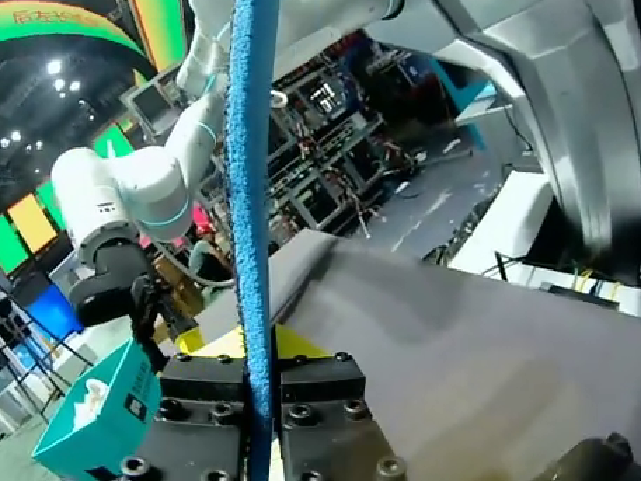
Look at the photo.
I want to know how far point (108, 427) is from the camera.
340 mm
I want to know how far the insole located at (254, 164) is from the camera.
64 mm
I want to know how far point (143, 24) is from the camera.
3291 mm
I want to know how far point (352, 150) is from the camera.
2764 mm
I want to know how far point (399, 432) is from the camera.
265 mm
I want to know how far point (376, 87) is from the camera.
4378 mm
